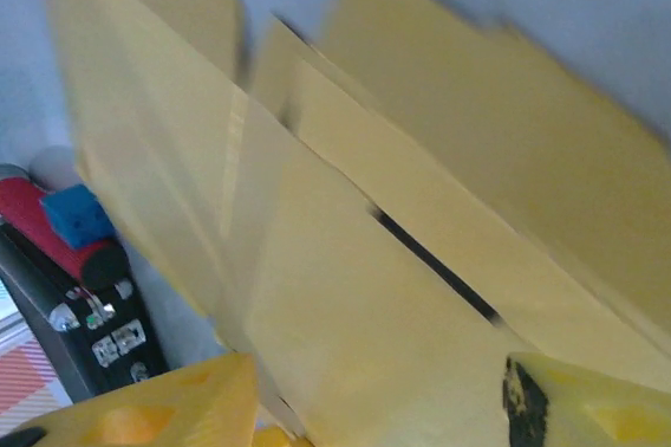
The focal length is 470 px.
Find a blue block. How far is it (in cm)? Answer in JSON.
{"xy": [76, 214], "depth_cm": 35.6}
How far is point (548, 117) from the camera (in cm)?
10.9
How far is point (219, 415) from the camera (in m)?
0.074
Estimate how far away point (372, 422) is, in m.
0.232
